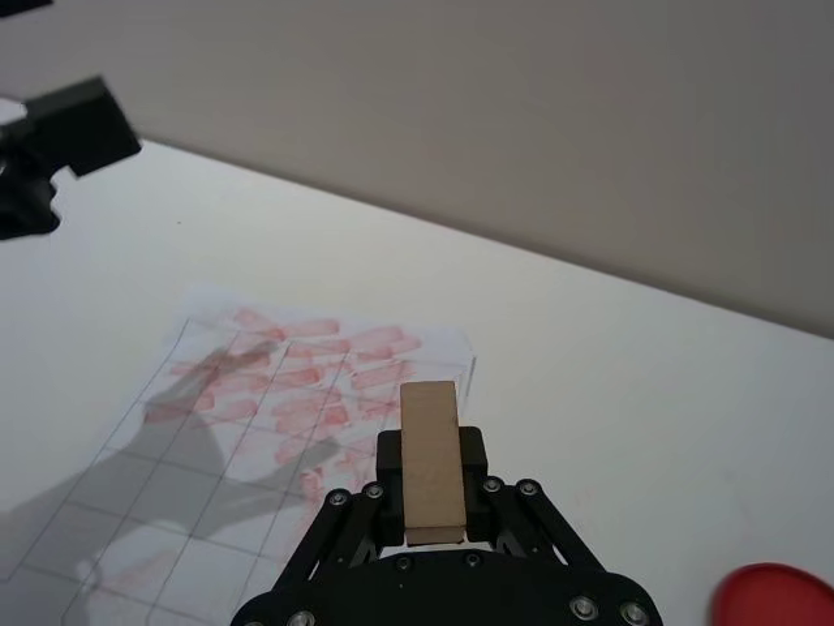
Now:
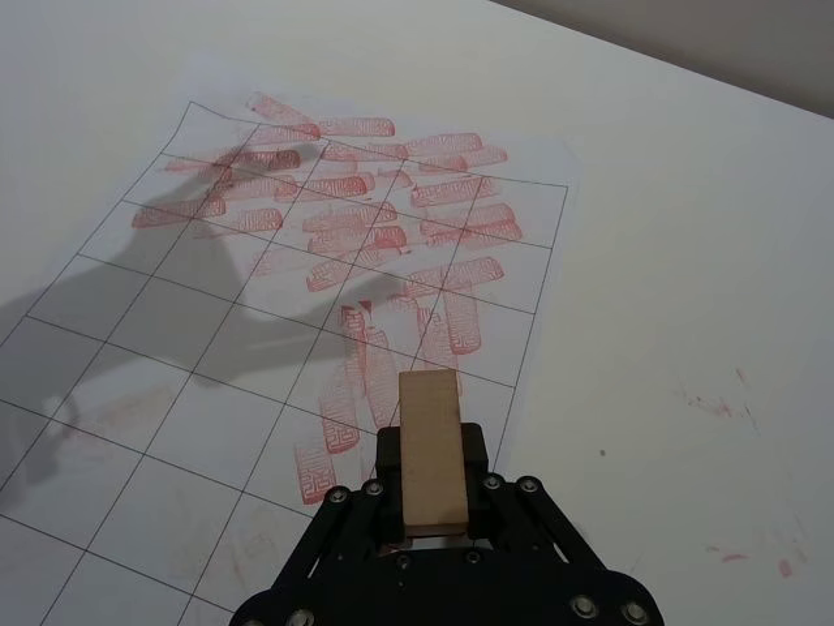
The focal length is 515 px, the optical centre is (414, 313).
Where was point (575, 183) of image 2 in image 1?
[470, 361]
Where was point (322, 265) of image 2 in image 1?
[286, 441]
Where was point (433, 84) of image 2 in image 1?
[366, 290]
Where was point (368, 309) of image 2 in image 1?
[320, 474]
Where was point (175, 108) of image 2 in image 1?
[176, 324]
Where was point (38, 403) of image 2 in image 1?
[72, 568]
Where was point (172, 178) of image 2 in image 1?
[174, 379]
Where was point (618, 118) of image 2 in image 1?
[501, 306]
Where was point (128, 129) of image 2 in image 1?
[141, 343]
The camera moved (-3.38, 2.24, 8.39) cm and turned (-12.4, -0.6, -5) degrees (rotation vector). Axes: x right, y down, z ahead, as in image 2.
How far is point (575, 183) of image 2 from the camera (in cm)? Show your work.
In image 1: (470, 361)
Lens distortion: small
Corrected for the turn = (470, 361) rotated by (12.4, 0.6, 5) degrees = (476, 254)
Shift in x = 476 - 575 = -99 px
Pixels from centre = 476 - 414 = 62 px
Depth = (focal length * move right - pixels from centre * move ahead) / shift = (515 * (-3.38) - 62 * 8.39) / (-99) = (-1740.7 - 520.18) / (-99) = -2260.88 / (-99) = 22.8 cm
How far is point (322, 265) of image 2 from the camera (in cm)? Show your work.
In image 1: (286, 441)
Lens distortion: small
Corrected for the turn = (286, 441) rotated by (12.4, 0.6, 5) degrees = (290, 316)
Shift in y = 316 - 265 = 51 px
Pixels from centre = 316 - 313 = 3 px
Depth = (focal length * move down - pixels from centre * move ahead) / shift = (515 * 2.24 - 3 * 8.39) / 51 = (1153.6 - 25.17) / 51 = 1128.43 / 51 = 22.1 cm
